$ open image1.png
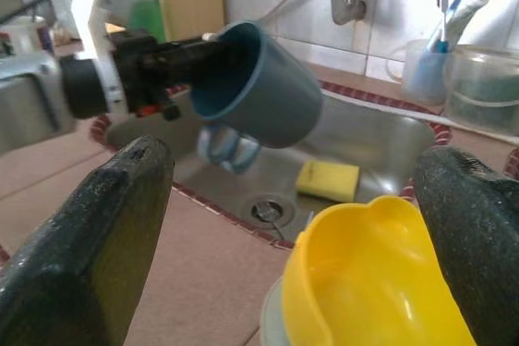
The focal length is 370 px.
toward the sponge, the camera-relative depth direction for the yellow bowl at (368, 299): farther
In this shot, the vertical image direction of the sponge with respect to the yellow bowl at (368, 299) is up.
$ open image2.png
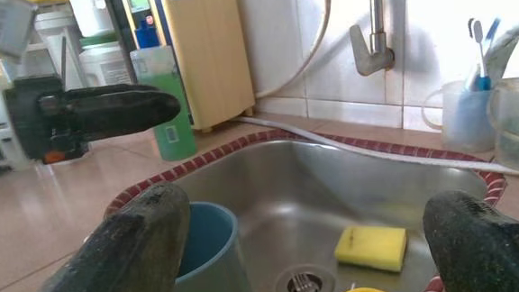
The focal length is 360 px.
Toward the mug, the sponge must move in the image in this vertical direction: up.
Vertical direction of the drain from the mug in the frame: down
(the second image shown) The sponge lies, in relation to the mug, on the left side of it in the image.
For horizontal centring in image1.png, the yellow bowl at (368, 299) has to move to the left.
